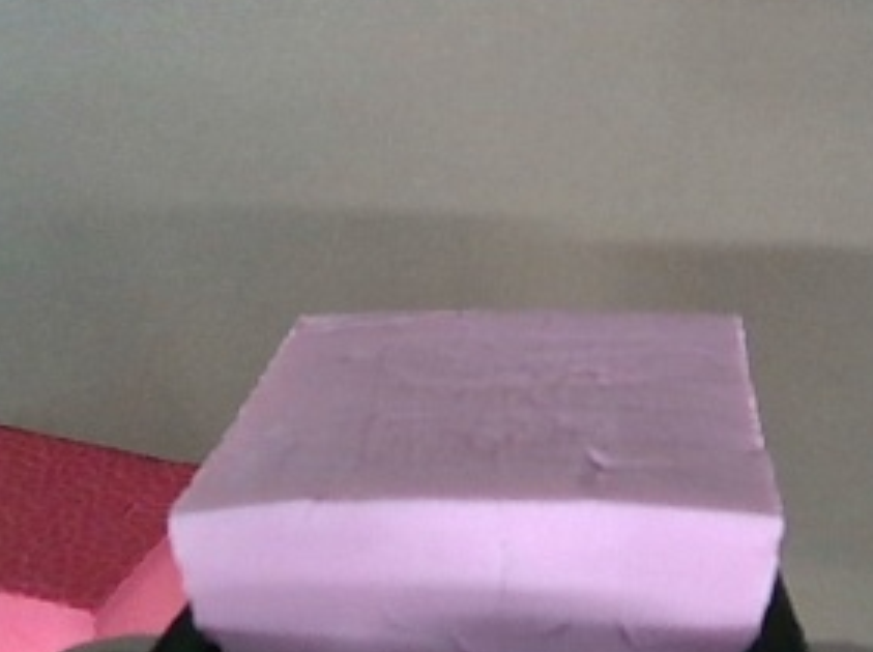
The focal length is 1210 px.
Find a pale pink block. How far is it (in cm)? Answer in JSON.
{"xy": [489, 532], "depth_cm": 12.2}
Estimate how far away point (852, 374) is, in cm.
25.2
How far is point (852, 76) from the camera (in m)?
0.241
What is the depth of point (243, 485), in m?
0.126
